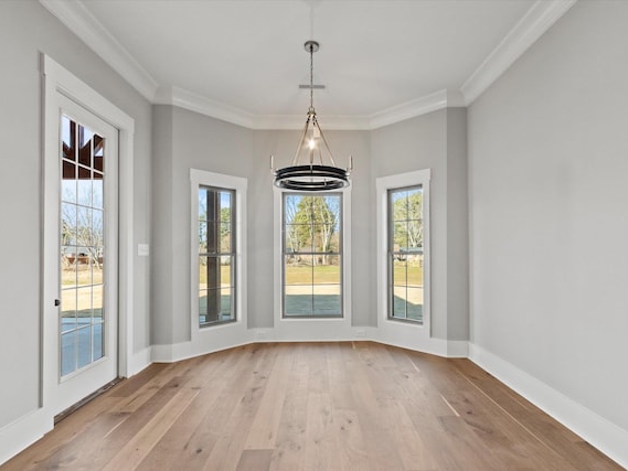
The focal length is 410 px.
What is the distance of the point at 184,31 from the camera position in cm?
351

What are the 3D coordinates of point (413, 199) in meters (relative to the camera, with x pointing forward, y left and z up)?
(5.26, -1.28, 0.47)

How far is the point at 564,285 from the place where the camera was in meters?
2.92

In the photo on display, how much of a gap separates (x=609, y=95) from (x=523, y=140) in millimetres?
1036

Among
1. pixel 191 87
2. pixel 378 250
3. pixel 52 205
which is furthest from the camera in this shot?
pixel 378 250

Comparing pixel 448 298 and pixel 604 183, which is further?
pixel 448 298

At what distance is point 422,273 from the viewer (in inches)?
201

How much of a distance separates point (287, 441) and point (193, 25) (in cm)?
327

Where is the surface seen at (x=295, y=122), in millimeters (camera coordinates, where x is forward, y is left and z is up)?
(5601, 253, 1534)

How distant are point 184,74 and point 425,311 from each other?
382cm

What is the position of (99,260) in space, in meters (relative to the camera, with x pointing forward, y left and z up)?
(3.84, 1.98, -0.24)

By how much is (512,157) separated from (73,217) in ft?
12.6

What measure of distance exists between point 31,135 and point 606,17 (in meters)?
3.75

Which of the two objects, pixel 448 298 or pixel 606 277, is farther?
pixel 448 298

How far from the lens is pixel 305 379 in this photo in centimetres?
393

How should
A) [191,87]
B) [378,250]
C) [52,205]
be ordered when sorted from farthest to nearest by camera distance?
[378,250]
[191,87]
[52,205]

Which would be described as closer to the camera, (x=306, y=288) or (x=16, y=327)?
(x=16, y=327)

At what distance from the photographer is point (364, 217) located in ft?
18.4

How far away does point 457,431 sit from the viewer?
9.11 feet

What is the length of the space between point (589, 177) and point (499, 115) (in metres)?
1.53

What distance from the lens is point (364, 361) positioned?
4.57 metres

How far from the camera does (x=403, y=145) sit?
17.3 ft

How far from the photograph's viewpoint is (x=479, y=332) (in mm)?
4432
